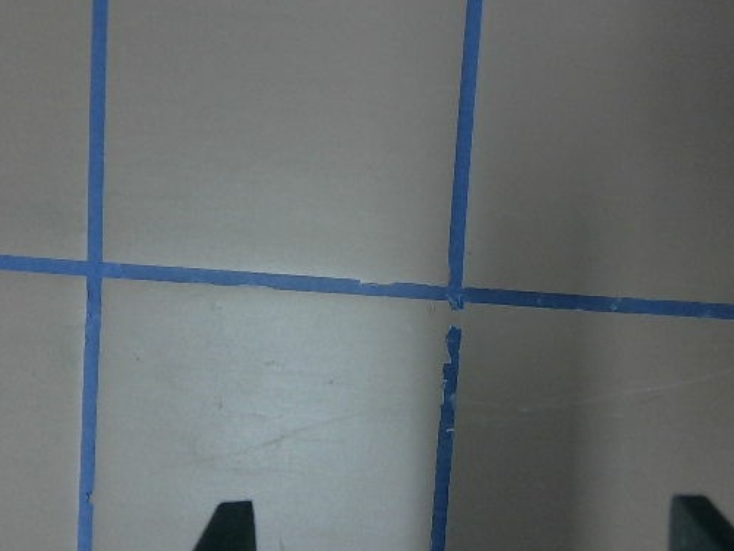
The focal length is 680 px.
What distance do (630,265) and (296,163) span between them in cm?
22.7

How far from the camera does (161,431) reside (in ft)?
1.540

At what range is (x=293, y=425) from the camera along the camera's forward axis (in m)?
0.461

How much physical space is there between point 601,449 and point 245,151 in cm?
30.6

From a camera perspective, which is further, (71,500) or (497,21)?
(71,500)

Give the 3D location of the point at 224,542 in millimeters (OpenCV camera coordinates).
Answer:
(-26, 50, 129)

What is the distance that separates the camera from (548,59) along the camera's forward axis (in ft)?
1.398

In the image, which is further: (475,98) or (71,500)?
(71,500)

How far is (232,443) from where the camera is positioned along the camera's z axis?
466 millimetres

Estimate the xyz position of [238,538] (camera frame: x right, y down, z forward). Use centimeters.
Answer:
(-2.5, 5.1, 13.5)

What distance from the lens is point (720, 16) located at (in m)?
0.415

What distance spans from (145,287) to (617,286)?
311 mm

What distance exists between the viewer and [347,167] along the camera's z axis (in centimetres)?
44.3

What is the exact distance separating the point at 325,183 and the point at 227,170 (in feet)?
0.213

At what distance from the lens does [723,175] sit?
0.423 meters

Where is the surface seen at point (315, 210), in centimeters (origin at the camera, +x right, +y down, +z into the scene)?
(-3.3, -4.3, 44.7)

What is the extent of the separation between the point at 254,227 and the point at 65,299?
0.137 meters

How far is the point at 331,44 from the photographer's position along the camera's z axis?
0.437 m

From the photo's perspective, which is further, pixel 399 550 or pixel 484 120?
pixel 399 550

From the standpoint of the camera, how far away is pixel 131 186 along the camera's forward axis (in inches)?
17.95

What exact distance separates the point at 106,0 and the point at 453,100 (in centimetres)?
23.3
